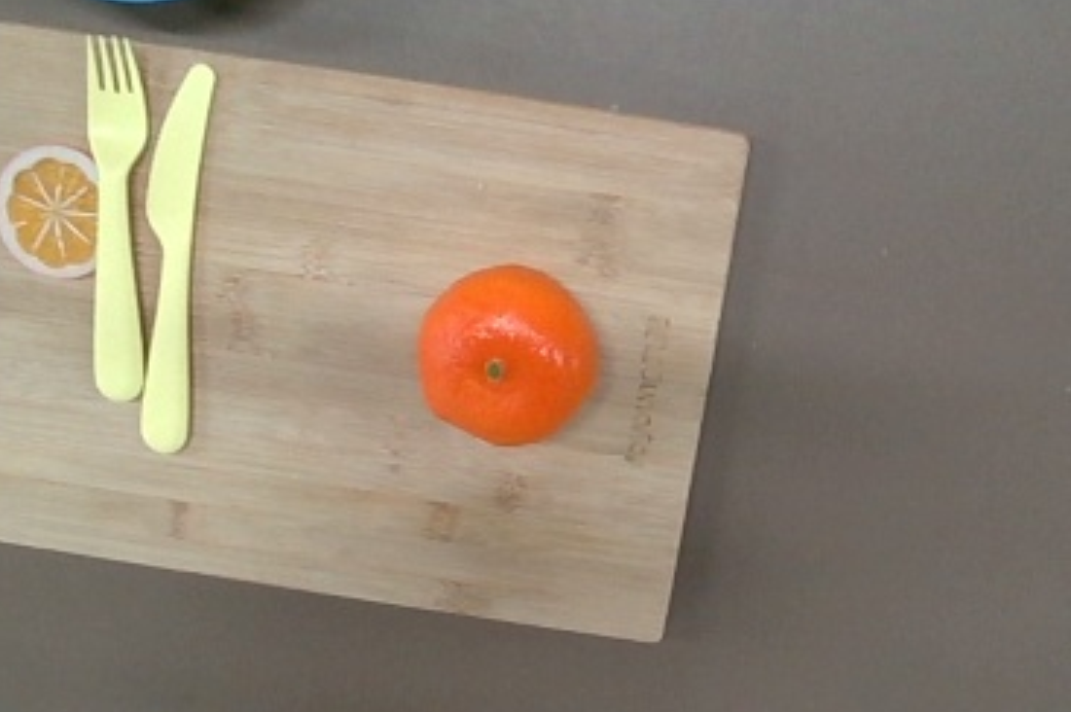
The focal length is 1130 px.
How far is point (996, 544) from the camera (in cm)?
52.4
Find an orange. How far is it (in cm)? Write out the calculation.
Position in the image: (509, 354)
Opposite edges: (418, 356), (599, 356)
Size in pixels = 599 - 418 = 181 px
Actual size ~ 7.3 cm
Distance = focal length * actual size / size in pixels = 1130 * 7.3 / 181 = 45.6 cm
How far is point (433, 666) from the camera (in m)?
0.541
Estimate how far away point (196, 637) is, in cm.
53.9
